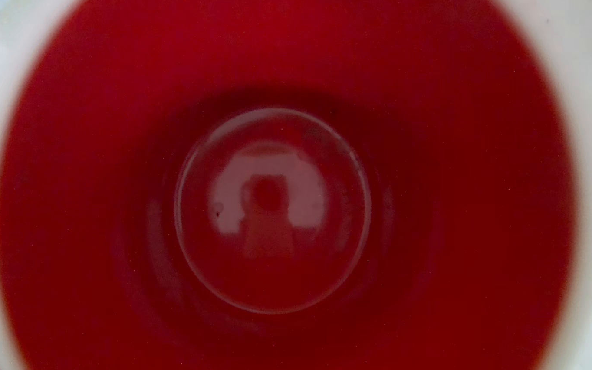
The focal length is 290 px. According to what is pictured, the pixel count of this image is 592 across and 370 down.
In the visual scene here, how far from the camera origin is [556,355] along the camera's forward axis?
2.08 inches

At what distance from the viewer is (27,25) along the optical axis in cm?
12.1

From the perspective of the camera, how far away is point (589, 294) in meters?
0.198

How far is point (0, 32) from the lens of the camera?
0.387ft

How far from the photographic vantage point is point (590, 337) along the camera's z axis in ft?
0.648
